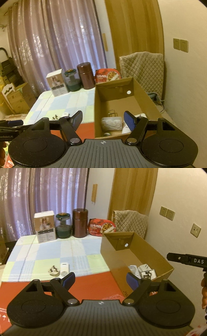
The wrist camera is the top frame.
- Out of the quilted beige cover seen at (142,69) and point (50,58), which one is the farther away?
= point (50,58)
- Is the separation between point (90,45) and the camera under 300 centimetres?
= yes
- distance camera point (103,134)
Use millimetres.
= 372
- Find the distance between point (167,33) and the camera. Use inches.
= 23.8
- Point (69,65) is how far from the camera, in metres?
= 1.556
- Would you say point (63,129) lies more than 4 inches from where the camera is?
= no
